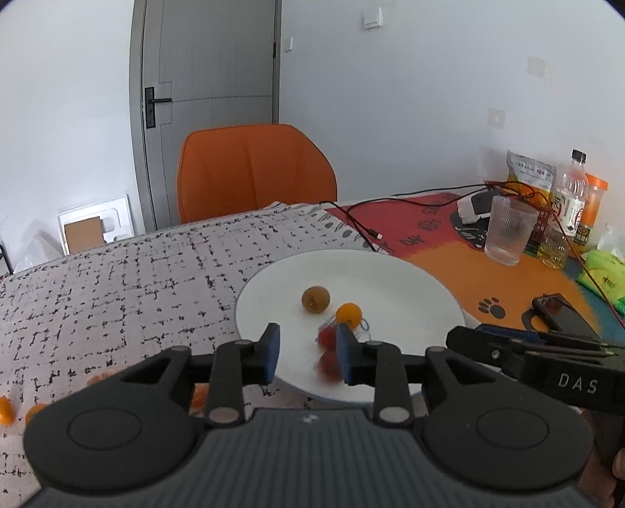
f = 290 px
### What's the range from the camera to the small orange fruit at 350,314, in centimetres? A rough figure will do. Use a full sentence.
Relative to the camera, the small orange fruit at 350,314 sits at a depth of 26 centimetres.

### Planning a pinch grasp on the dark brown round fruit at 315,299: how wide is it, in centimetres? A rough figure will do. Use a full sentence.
The width of the dark brown round fruit at 315,299 is 3 centimetres.

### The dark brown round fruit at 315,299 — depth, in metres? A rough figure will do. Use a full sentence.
Along the camera's viewing axis, the dark brown round fruit at 315,299 is 0.28 metres out.

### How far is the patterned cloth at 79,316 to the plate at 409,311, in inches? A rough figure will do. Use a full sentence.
The vector from the patterned cloth at 79,316 to the plate at 409,311 has a length of 15 inches.

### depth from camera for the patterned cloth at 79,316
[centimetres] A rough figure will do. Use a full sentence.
The patterned cloth at 79,316 has a depth from the camera of 26 centimetres.

